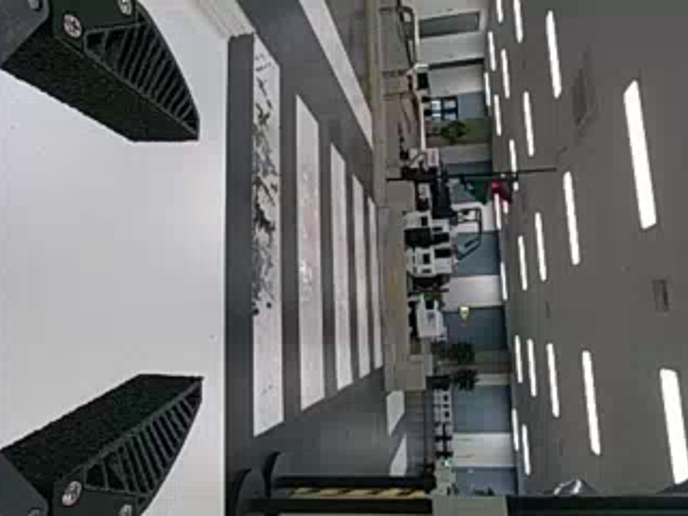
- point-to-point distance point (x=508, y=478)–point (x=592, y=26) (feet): 42.2
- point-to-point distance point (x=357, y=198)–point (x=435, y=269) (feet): 15.4
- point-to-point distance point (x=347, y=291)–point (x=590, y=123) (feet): 11.2
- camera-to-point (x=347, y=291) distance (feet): 15.1
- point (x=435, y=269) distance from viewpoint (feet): 31.9
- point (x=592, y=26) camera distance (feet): 16.0
